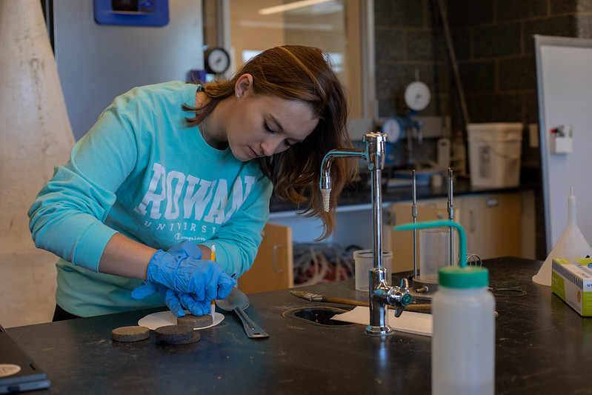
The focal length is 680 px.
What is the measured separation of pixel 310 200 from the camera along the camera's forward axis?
1.68m

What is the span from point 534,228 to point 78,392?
3414 mm

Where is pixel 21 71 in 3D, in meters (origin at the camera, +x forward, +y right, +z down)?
(2.37, -0.96, -0.44)

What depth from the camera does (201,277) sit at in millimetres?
1320

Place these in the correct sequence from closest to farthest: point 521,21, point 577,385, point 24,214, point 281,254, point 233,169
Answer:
point 577,385
point 233,169
point 24,214
point 281,254
point 521,21

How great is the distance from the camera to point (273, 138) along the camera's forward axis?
4.88 ft

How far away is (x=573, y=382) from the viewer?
102 cm

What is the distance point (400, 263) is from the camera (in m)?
3.36

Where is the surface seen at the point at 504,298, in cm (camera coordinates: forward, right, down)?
(153, 47, 23)

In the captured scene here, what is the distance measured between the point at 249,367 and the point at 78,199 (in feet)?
1.68

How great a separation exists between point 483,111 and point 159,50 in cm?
231

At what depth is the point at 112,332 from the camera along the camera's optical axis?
125cm

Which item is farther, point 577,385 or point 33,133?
point 33,133

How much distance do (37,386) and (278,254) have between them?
6.67ft

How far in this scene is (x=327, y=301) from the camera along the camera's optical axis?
152 centimetres

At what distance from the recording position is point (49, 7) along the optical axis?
2.67 m

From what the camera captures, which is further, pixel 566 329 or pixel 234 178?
pixel 234 178

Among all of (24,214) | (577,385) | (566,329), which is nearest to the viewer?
(577,385)

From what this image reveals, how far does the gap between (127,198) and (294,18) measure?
267 centimetres

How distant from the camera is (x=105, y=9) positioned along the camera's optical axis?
8.83 ft

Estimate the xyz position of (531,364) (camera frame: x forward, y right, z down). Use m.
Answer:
(1.09, 0.38, 0.27)

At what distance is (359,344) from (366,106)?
120 inches

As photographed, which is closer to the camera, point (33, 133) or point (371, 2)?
point (33, 133)
